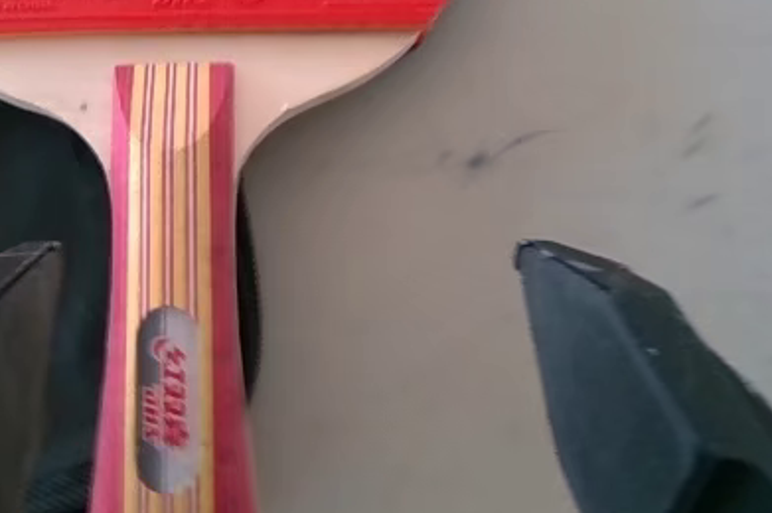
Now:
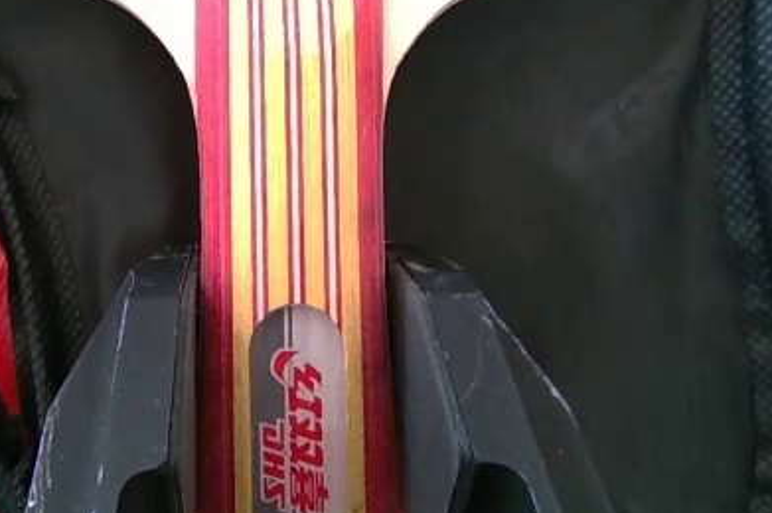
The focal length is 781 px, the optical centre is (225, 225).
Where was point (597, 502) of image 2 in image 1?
on the gripper
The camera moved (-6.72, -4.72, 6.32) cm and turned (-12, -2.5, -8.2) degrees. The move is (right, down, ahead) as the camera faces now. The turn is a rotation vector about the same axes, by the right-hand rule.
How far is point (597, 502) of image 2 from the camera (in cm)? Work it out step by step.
In image 1: it moves with the camera, so can't triangulate
Depth by eye: about 7.2 cm
